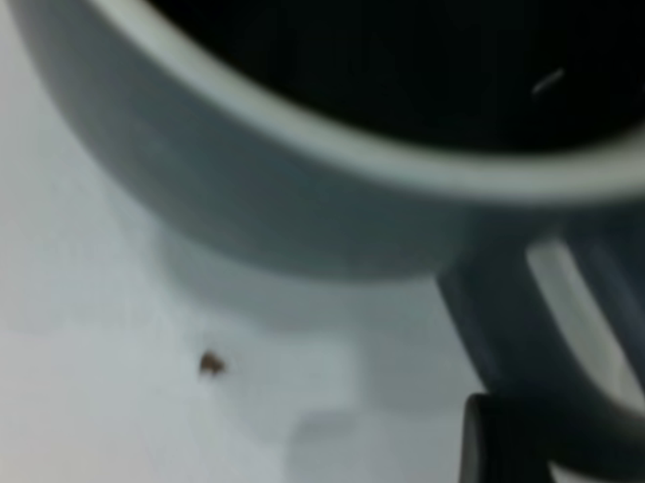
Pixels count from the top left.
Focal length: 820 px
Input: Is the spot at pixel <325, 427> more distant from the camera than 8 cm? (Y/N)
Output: Y.
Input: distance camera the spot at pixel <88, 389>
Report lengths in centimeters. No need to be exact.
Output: 15
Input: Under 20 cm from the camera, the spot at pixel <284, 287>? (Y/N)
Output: Y.
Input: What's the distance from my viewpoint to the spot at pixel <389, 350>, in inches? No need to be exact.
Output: 7
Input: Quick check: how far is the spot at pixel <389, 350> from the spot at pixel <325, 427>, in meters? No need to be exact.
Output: 0.02
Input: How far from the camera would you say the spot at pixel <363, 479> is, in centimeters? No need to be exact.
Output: 16
